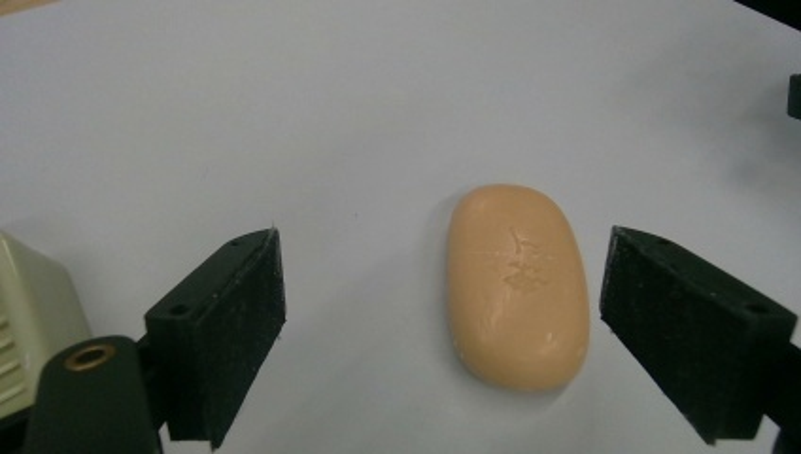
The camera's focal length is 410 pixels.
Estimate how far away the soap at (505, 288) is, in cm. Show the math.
True size ~ 5.4 cm
Endpoints: (448, 288), (584, 288)
Apparent size = 584 - 448 = 136 px
Depth = focal length * true size / apparent size = 410 * 5.4 / 136 = 16.3 cm
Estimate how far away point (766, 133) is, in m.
0.251
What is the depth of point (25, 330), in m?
0.131
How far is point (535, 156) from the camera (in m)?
0.229
